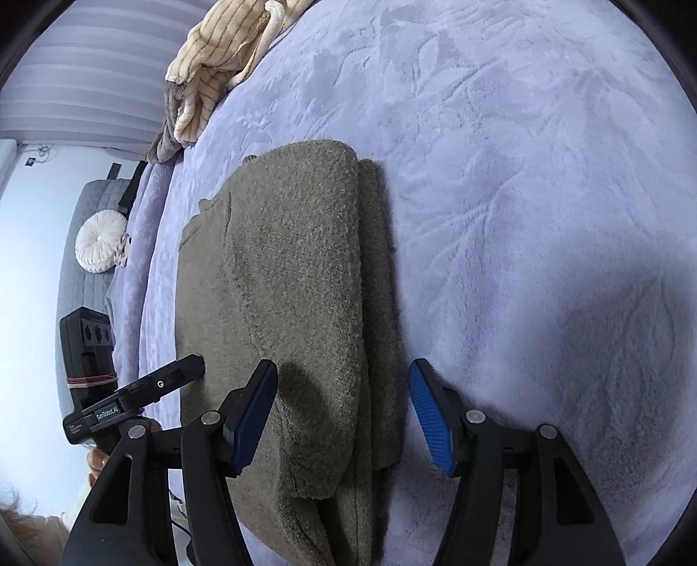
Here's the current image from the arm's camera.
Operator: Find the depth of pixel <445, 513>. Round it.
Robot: 8 centimeters or so.
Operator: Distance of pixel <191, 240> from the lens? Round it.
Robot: Maybe 22 centimeters.
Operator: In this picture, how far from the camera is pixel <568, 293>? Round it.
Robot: 6 centimeters from the camera.
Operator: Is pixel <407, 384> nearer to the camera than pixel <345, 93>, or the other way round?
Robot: Pixel <407, 384> is nearer.
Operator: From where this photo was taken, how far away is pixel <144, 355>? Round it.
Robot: The camera is 58 centimeters from pixel <144, 355>.
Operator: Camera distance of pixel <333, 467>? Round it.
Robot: Approximately 9 centimeters.
